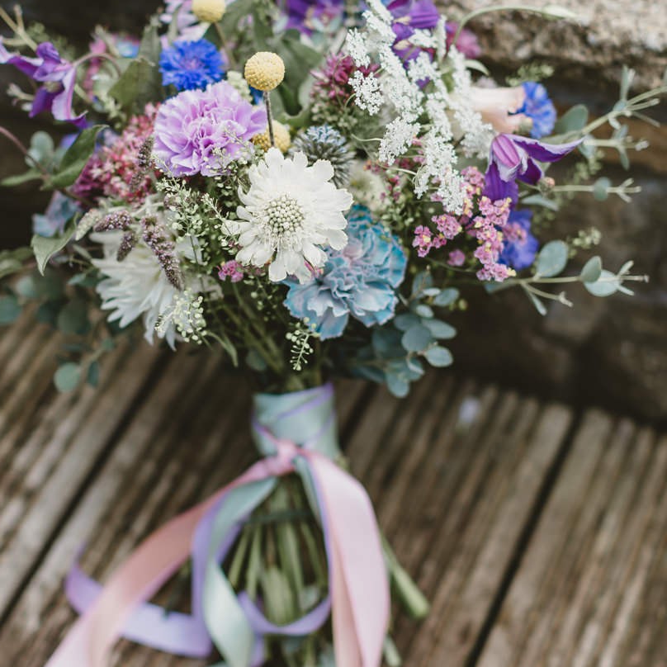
At its longest, the pale blue carnation seen at (352, 281) measures roughly 61 mm.
Measured from the camera, the pale blue carnation seen at (352, 281) is 794 mm away.
The true width of the white scabiosa flower seen at (290, 216) is 59 mm.
Of the white flower cluster seen at (416, 102) and the ribbon bow seen at (230, 622), the more remote from the camera is the ribbon bow.
